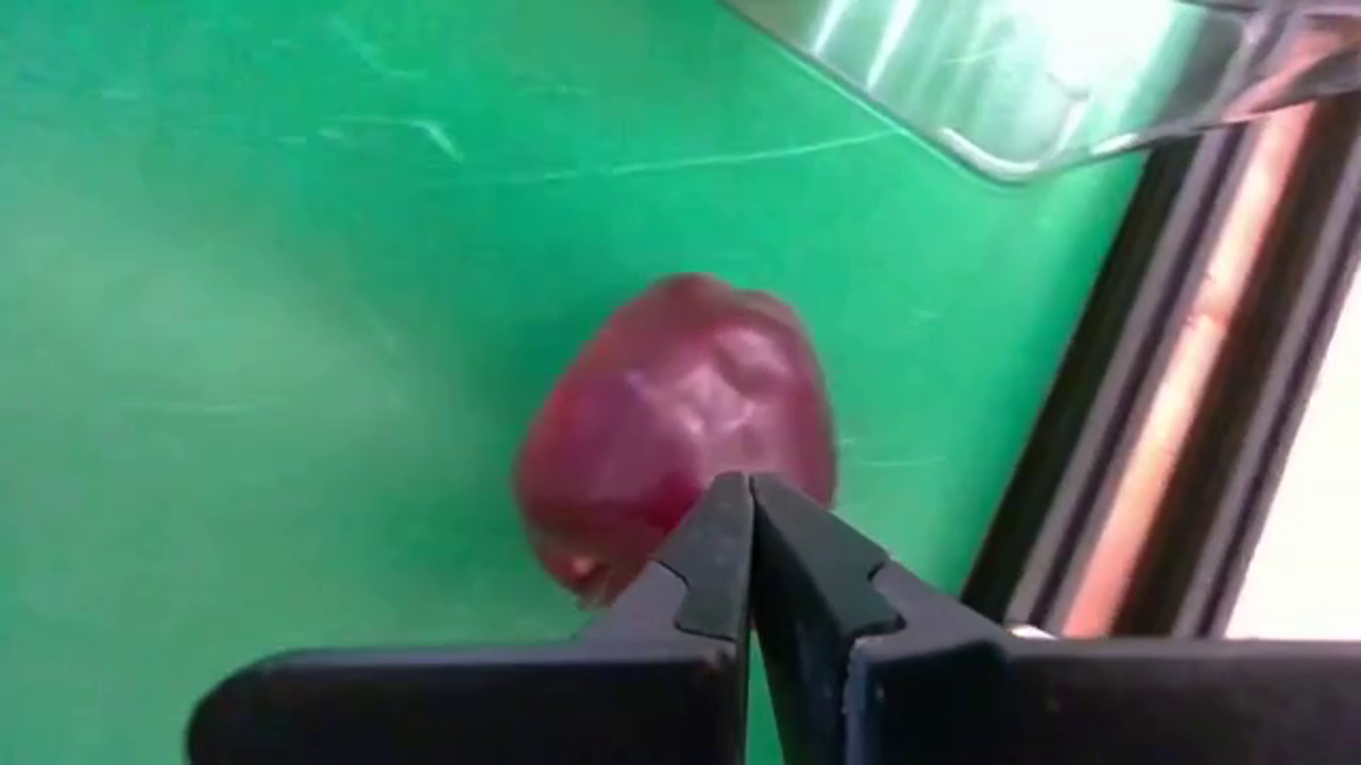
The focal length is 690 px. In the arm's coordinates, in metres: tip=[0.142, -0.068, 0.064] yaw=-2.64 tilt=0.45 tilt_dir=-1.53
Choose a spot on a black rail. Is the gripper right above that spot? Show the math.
Black rail: at (1215, 426)
Going straight down, the gripper lands at: (670, 465)
Error right in the image ≈ 0.176 m
Error up in the image ≈ 0.009 m
Image right, in the arm's axes = (cos(yaw), sin(yaw)) = (cos(-2.64), sin(-2.64)) = (-0.877, -0.481)
Image up, in the arm's axes = (-sin(yaw), cos(yaw)) = (0.481, -0.877)
Move = error right * image right + error up * image up = 0.176 * (-0.877, -0.481) + 0.009 * (0.481, -0.877) = (-0.150, -0.093) m
New position = tip + move = (0.142, -0.068) + (-0.150, -0.093) = (-0.008, -0.161) m
Distance to move = sqrt((-0.150)^2 + (-0.093)^2) = 0.176 m
Lined up (within 0.02 m)? 0.176 >= 0.02, so no
